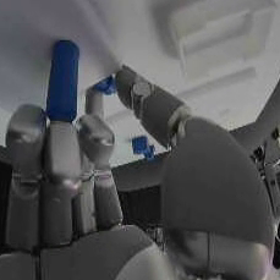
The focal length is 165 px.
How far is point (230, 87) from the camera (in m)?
0.15
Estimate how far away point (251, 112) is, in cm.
21.8
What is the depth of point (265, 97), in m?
0.18
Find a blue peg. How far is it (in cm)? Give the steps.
Location: (63, 79)
Edges: (60, 120), (67, 40)
Size in pixels = sqrt((67 - 60)^2 + (120 - 40)^2) = 80 px
Actual size ≈ 4.2 cm
Distance = focal length * actual size / size in pixels = 165 * 4.2 / 80 = 8.7 cm
